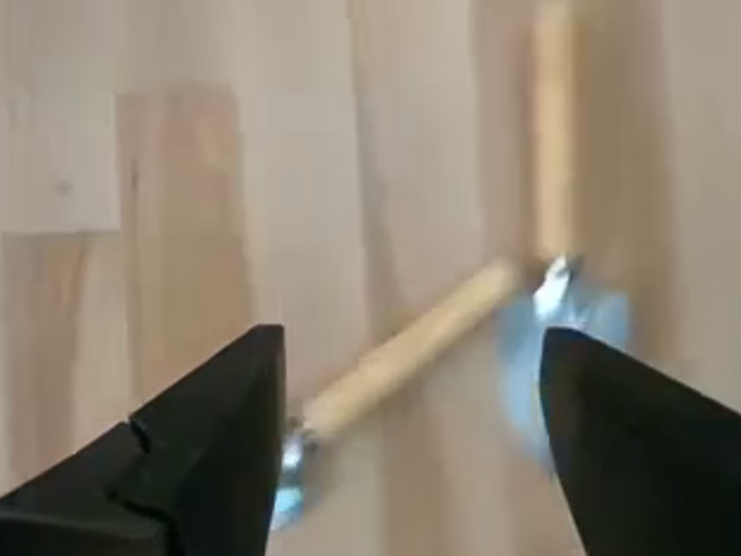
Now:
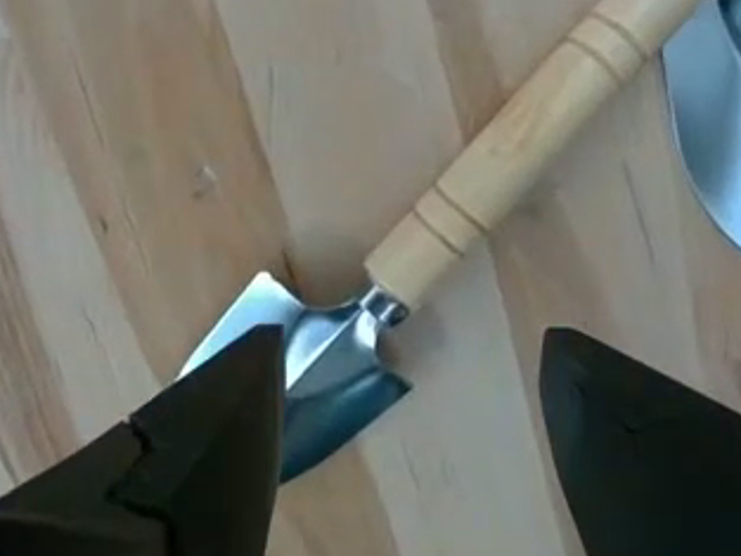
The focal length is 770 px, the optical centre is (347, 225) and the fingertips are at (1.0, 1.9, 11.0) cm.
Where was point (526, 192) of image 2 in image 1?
[409, 381]
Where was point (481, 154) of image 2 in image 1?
[390, 350]
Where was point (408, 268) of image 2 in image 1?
[330, 413]
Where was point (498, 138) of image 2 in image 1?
[401, 342]
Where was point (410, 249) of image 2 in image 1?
[334, 401]
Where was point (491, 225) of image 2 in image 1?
[386, 397]
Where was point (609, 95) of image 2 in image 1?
[468, 331]
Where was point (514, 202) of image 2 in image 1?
[402, 385]
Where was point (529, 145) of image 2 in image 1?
[417, 350]
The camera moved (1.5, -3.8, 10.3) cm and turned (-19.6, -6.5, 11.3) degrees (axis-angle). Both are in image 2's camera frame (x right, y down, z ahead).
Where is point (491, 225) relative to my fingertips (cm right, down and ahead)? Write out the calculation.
Same point in image 1: (386, 397)
Lens distortion: small
Without the rotation = (386, 397) rotated by (19.6, 6.5, -11.3) degrees = (481, 113)
Disparity in y = 113 − 225 = -112 px
Pixels from centre = 113 − 225 = -112 px
Depth = (focal length × move down − pixels from centre × move ahead) ÷ disparity = (770 × (-3.8) − (-112) × 10.3) ÷ (-112) = (-2926 − (-1153.6)) ÷ (-112) = -1772.4 ÷ (-112) = 15.8 cm
Right of the camera = (x − centre x) × depth ÷ focal length = (491 − 347) × 15.8 ÷ 770 = 3.0 cm
Down from the camera = (y − centre y) × depth ÷ focal length = (225 − 225) × 15.8 ÷ 770 = 0.0 cm
Offset = (right, down, depth) − fingertips = (3.0, 0.0, 15.8) − (1.0, 1.9, 11.0) = (2.0, -1.9, 4.8) cm
Would closing now pinch that exact spot? no
